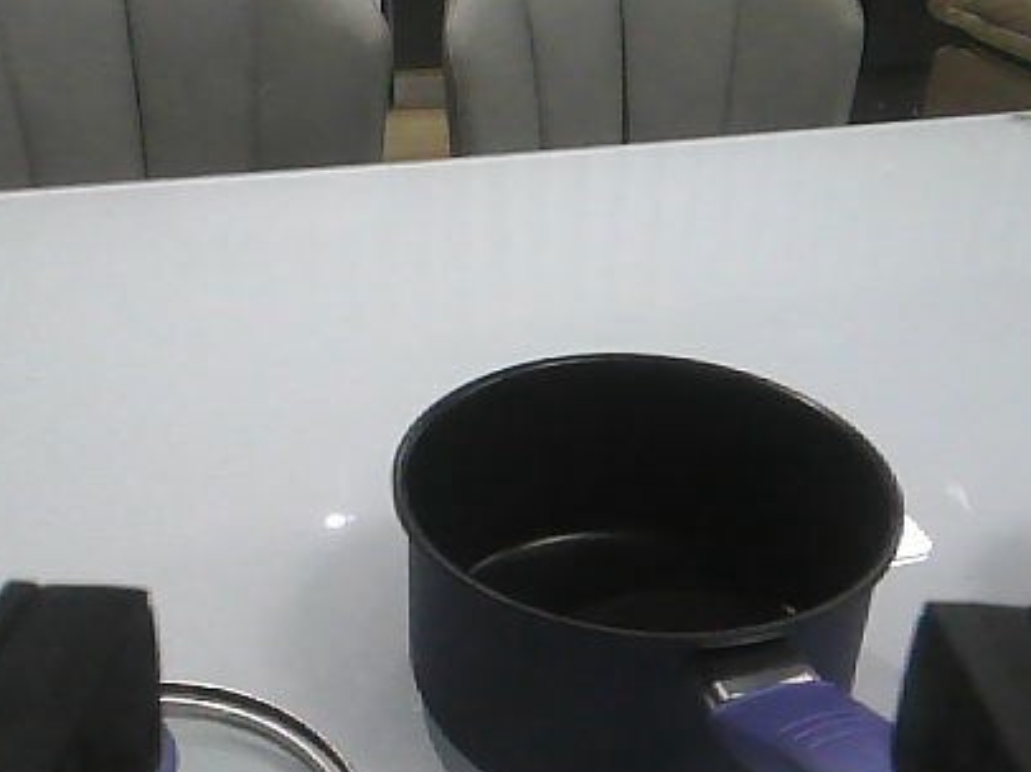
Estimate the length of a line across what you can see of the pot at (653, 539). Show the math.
Actual size ≈ 13.6 cm
Opposite edges: (442, 729), (854, 667)
Apparent size = √((854 - 442)² + (729 - 667)²) = 417 px
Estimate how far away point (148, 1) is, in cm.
126.5
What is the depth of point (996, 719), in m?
0.089
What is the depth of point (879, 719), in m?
0.317
